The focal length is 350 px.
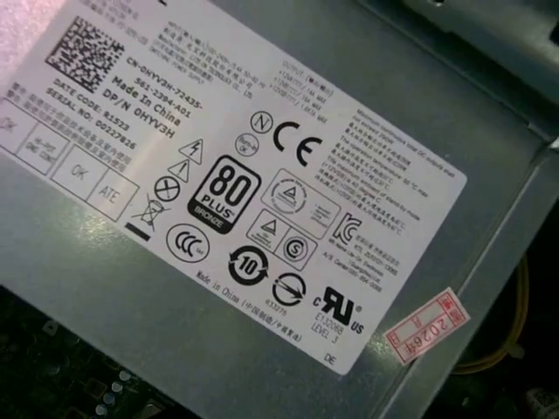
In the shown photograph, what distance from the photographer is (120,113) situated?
6.0 centimetres

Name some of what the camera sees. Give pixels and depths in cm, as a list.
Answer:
- power supply [131,322]: 5.9 cm

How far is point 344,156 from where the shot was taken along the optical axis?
0.203 feet

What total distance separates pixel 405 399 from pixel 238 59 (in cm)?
6.8

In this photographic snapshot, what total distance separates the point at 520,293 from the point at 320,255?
0.112 meters

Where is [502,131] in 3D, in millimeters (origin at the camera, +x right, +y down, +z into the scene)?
(42, -15, 64)

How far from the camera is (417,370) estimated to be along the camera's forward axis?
0.061 m

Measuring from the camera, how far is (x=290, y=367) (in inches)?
2.37

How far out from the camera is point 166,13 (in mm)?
61

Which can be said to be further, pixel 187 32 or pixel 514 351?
pixel 514 351

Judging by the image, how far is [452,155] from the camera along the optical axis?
6.3 centimetres

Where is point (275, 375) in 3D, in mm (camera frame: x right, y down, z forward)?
(-1, 28, 60)

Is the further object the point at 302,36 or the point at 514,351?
the point at 514,351

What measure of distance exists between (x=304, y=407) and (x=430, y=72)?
65 mm

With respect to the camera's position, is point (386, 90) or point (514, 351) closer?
point (386, 90)

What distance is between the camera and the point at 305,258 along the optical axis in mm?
61

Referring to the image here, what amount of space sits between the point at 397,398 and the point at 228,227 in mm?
43

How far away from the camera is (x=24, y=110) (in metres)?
0.059
